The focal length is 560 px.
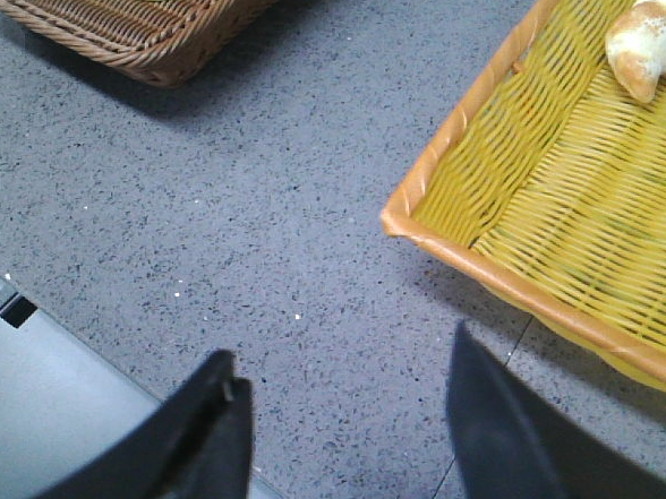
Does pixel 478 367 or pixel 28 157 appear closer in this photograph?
pixel 478 367

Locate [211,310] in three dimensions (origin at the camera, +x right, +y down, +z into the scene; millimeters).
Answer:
(-70, 35, 323)

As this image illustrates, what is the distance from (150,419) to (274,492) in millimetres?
207

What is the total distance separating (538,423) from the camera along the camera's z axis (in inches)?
3.20

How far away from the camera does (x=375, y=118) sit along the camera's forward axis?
1.282 feet

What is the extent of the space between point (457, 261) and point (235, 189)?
0.585ft

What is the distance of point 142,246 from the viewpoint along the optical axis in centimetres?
34.8

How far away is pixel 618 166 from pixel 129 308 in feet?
1.00

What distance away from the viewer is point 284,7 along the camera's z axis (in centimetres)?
45.8

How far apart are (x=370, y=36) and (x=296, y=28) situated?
0.199ft

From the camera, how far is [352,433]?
0.28 m

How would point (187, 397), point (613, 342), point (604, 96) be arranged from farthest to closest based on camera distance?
point (604, 96)
point (613, 342)
point (187, 397)

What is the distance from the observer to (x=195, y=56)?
389 millimetres

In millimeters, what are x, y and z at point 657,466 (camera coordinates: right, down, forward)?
(153, 102, 267)

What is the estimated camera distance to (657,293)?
0.981 ft

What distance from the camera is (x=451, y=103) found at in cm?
39.3

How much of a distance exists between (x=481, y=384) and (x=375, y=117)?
320mm

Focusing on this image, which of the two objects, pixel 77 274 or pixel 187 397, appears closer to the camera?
pixel 187 397

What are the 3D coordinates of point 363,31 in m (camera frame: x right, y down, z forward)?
(0.024, -0.173, 0.438)

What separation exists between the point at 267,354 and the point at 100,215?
0.492 feet

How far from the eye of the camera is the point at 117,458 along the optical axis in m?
0.08

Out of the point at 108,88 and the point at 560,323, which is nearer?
the point at 560,323

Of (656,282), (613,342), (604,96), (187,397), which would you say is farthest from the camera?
(604,96)
